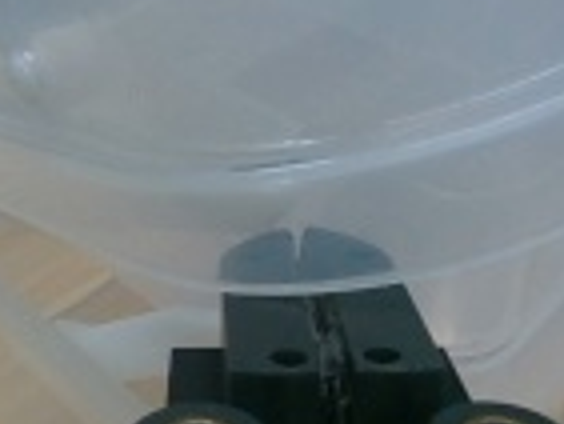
Camera-to-point <222, 410> range in cm?

The camera is 8.2 cm from point <222, 410>.

What is the depth value of point <370, 350> in cm?

Point <370, 350> sits about 9.0 cm away.

From the camera, how far is point <378, 398> in cm?

Estimated at 8.5 cm.

